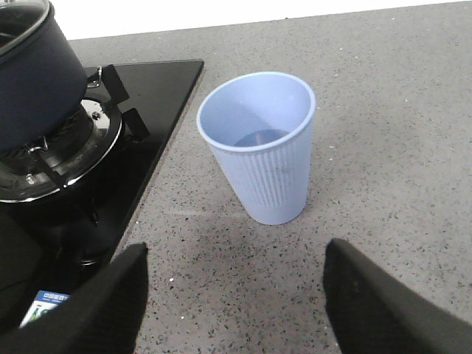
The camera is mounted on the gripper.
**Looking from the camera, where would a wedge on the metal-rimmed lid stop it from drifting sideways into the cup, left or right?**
right

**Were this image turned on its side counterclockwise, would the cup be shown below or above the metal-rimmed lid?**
above

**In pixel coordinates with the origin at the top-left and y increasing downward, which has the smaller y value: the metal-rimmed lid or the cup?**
the metal-rimmed lid

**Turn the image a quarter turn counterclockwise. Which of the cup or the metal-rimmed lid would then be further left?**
the metal-rimmed lid

